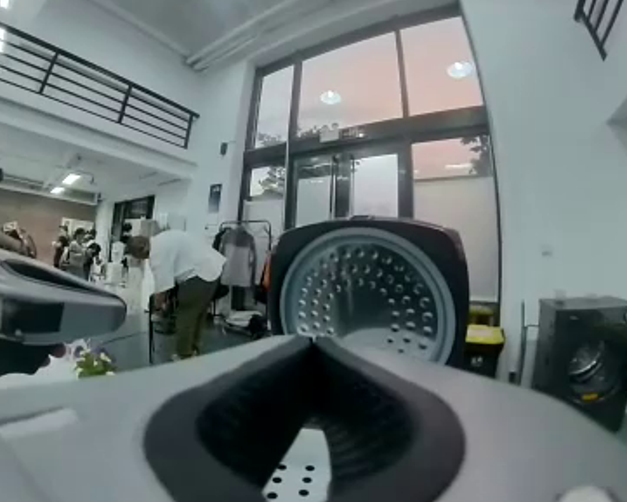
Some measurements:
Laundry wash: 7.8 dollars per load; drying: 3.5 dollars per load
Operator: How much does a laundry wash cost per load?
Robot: 7.8 dollars
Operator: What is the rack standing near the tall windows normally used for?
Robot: Hanging clothes
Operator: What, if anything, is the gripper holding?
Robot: The gripper does not appear to be holding anything.
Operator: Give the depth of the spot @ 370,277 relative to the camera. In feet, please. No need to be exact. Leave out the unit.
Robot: 1
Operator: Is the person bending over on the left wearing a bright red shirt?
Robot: No, it's white
